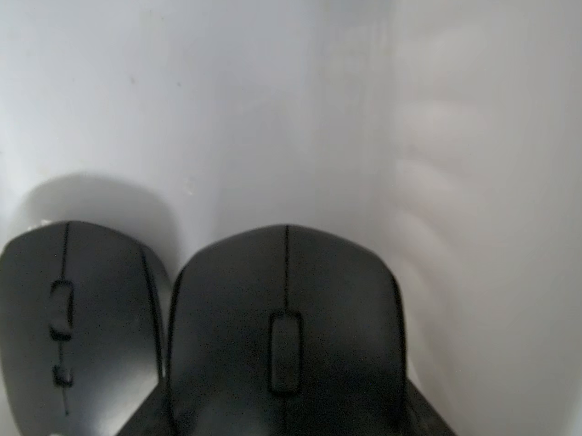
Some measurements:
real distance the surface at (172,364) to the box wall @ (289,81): 7.7 cm
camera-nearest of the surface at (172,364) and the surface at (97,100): The surface at (172,364)
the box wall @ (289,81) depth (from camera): 9.2 cm
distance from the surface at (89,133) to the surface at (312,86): 7.1 cm
